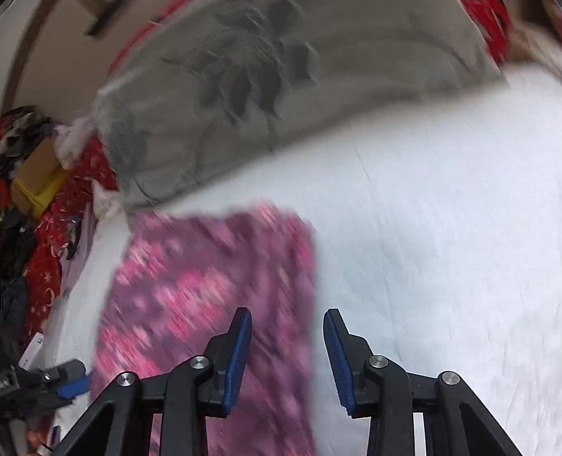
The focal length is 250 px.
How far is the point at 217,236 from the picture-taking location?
191 millimetres

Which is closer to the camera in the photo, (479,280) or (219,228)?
(479,280)

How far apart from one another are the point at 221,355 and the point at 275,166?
8.65 inches

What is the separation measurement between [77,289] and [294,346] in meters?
0.59

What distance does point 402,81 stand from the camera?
8.63 inches

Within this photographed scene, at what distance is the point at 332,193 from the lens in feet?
0.67

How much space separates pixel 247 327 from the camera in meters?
0.11

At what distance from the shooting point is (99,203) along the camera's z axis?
0.58 m

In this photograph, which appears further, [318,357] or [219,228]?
[219,228]

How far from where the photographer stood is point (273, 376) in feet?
0.38

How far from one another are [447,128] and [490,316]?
6.79 inches

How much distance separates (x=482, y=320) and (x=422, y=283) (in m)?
0.05

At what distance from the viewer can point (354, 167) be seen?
8.30 inches

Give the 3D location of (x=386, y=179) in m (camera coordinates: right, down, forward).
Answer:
(0.084, -0.040, 0.187)

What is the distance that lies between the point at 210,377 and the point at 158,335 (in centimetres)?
10.4

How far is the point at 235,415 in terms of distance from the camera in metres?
0.11

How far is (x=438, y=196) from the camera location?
15.6cm

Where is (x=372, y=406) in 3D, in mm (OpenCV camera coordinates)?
(28, 54, 58)

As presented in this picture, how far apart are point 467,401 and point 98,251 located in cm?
64.0

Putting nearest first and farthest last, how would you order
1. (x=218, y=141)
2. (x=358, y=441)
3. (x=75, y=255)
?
(x=358, y=441), (x=218, y=141), (x=75, y=255)

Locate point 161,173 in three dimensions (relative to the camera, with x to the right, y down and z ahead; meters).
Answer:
(-0.178, -0.084, 0.339)

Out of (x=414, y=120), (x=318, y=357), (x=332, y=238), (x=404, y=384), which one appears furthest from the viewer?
(x=414, y=120)
